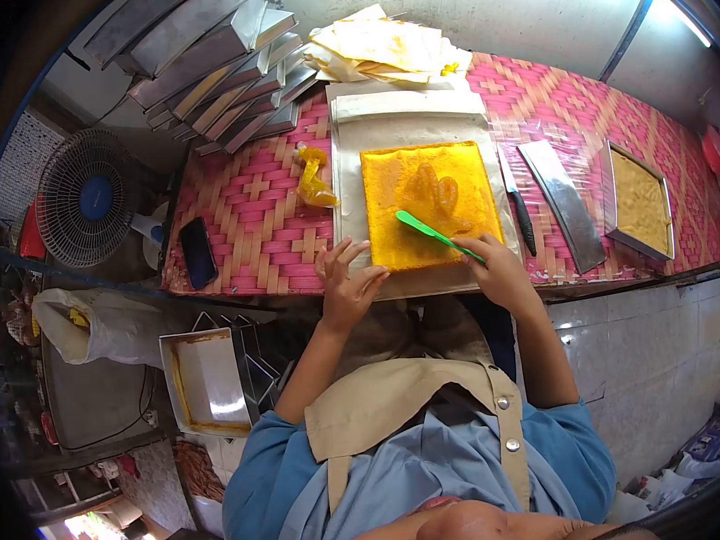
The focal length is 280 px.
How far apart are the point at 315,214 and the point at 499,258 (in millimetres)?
317

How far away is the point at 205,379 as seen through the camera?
1.742 ft

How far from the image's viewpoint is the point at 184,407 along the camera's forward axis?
51.5 centimetres

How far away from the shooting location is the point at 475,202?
41.3 centimetres

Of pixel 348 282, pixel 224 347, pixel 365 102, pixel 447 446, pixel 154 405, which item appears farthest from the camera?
pixel 154 405

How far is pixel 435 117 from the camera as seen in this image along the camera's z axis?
0.462m

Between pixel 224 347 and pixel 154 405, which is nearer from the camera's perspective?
pixel 224 347

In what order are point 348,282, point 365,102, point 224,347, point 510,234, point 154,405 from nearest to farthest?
1. point 348,282
2. point 510,234
3. point 365,102
4. point 224,347
5. point 154,405

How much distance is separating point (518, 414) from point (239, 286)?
486 millimetres

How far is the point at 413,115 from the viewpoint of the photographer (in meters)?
0.465

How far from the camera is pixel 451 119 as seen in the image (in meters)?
0.460

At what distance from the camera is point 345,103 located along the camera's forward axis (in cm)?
47.1

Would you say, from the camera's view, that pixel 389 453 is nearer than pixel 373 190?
Yes

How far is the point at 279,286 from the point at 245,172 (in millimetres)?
263

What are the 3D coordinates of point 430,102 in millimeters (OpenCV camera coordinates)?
(135, -331, 458)

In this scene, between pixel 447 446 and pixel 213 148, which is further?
pixel 213 148

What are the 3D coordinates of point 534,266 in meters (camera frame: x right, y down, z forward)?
(0.302, -0.006, 0.411)

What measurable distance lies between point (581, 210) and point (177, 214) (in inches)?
34.86

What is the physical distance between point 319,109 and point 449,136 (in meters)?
0.289

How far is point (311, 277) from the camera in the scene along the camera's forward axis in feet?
1.536

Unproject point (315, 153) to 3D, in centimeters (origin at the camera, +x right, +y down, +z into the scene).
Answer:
(-8.4, -21.4, 47.3)

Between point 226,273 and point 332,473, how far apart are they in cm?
42.1

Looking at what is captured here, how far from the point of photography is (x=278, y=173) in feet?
1.689
